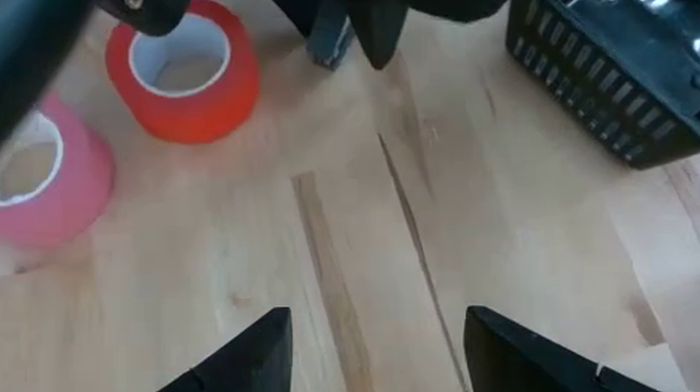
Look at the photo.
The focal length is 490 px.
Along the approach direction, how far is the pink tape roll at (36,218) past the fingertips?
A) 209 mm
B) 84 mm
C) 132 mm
B
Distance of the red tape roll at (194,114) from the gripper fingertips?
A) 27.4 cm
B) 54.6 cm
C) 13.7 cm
C
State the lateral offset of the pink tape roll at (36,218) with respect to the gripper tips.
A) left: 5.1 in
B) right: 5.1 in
A
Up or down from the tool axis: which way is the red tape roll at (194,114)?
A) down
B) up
B
